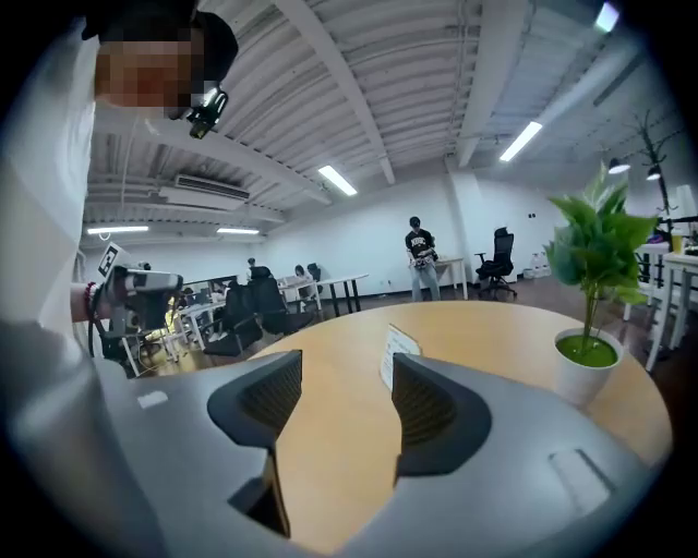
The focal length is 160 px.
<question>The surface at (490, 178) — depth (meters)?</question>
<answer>2.81</answer>
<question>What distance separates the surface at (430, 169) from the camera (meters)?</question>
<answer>3.31</answer>
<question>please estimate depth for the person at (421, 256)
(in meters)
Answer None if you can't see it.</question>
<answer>2.62</answer>
